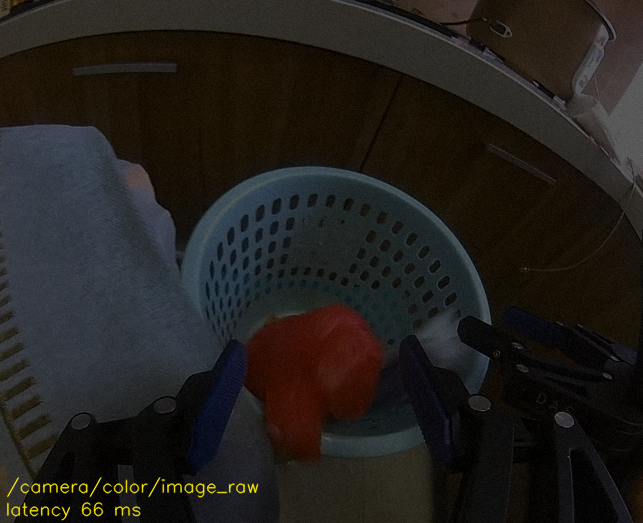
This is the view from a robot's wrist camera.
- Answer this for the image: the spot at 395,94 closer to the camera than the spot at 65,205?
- no
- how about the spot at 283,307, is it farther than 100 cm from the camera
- no
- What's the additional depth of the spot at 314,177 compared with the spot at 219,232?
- The distance from the camera to the spot at 314,177 exceeds that to the spot at 219,232 by 6.0 cm.
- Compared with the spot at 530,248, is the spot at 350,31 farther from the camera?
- no
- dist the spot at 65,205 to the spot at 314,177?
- distance from the spot at 65,205 to the spot at 314,177 is roughly 23.1 cm
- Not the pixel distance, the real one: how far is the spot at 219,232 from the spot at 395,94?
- A string stretched from the spot at 219,232 to the spot at 395,94 would measure 22.7 cm.
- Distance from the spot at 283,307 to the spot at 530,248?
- Measured point to point, the spot at 530,248 and the spot at 283,307 are 45.1 cm apart.
